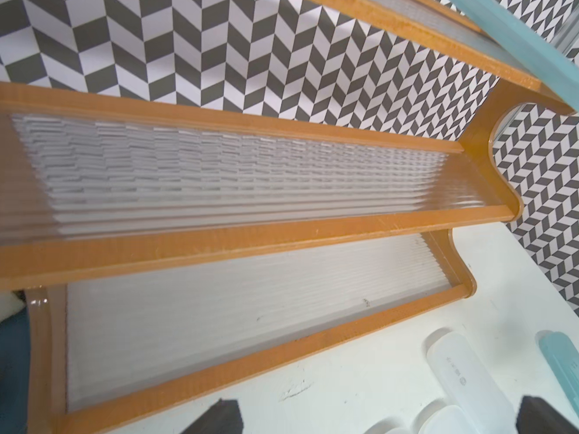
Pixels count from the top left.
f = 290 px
depth order the spot at (207, 372) vs the spot at (203, 106) - farther - the spot at (203, 106)
the spot at (32, 103) z distance from camera - 23.8 cm
the spot at (291, 229) depth estimate - 22.4 cm
closer to viewer the spot at (101, 44) vs the spot at (431, 104) - the spot at (101, 44)
the spot at (35, 162) depth (from camera) - 21.8 cm
